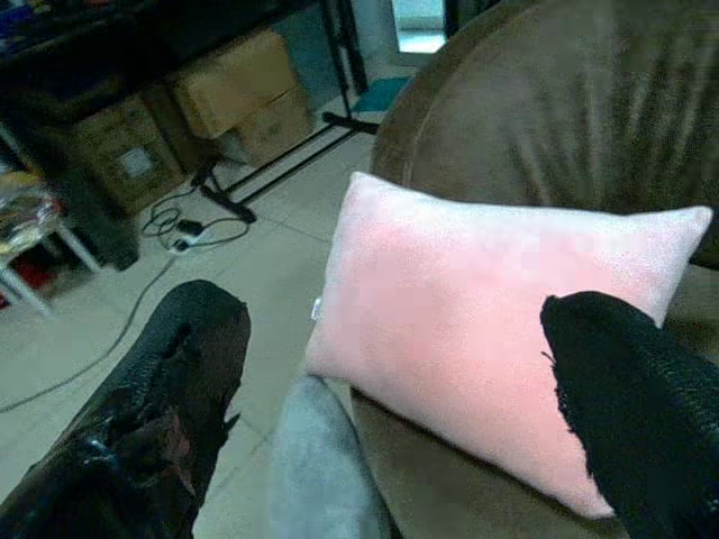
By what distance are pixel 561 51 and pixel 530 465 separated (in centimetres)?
49.2

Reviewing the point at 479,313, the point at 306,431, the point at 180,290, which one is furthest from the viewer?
the point at 306,431

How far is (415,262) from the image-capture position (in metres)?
0.479

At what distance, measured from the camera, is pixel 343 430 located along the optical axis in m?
0.572

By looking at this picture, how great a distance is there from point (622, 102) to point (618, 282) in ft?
0.997

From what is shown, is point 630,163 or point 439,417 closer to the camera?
point 439,417

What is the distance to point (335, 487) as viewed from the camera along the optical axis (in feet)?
1.650

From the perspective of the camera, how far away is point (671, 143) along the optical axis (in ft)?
1.831

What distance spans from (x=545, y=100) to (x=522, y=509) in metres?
0.479

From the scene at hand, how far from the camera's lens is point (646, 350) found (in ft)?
0.241

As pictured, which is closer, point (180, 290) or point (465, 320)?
point (180, 290)

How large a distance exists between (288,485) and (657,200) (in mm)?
591

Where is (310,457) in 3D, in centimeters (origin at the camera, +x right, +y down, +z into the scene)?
(-5.9, 22.6, 53.1)

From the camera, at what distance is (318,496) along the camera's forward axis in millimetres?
497

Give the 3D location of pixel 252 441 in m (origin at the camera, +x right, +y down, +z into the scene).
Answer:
(-0.239, 0.390, 1.001)

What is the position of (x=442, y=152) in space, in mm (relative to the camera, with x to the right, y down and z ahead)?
(106, -147, 587)

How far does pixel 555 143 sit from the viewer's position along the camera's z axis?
0.603m

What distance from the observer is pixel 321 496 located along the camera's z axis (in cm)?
49.6

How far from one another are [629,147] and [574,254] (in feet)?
0.892

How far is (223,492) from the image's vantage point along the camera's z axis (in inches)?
36.74

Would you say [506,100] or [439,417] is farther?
[506,100]

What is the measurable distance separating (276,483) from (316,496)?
0.086m

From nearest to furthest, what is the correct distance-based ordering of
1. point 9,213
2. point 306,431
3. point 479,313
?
point 479,313
point 306,431
point 9,213
